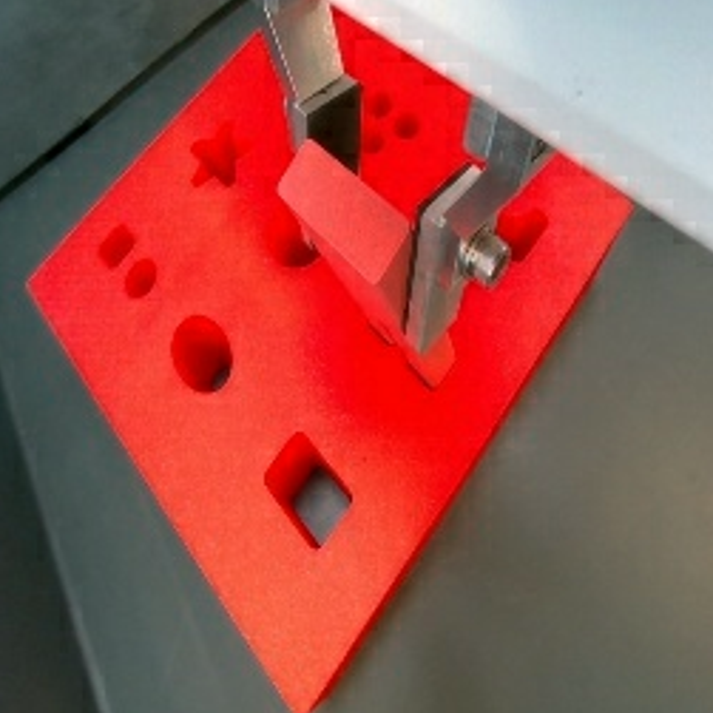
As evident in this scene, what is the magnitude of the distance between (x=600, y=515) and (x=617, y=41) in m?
0.202

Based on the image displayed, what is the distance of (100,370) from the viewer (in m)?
0.221

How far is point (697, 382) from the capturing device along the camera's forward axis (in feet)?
0.777

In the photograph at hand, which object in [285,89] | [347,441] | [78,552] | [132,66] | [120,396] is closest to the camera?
[285,89]

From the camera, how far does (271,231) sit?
0.238 metres

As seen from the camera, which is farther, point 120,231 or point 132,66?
point 132,66

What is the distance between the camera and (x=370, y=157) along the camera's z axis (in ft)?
0.763

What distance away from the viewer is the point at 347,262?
0.114 m

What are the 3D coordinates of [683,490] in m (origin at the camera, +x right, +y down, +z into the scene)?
(0.162, 0.050, 0.221)

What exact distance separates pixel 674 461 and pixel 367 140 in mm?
200

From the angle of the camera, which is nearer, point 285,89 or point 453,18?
point 453,18

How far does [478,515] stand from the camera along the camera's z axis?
228 mm

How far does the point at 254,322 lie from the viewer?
0.711 feet

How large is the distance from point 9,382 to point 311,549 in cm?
23.5

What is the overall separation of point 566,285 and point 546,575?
4.14 inches

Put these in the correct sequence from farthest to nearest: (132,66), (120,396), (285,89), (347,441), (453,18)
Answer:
(132,66) > (120,396) > (347,441) > (285,89) > (453,18)

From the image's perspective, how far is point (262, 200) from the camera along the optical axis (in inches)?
9.47

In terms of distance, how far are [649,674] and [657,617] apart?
0.019 meters

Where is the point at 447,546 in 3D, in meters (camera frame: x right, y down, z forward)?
(0.046, 0.072, 0.225)

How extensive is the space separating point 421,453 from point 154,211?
178 millimetres

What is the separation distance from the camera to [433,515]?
0.598 ft

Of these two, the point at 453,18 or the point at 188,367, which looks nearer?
the point at 453,18

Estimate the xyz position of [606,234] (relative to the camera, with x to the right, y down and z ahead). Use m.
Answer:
(0.119, -0.044, 0.214)
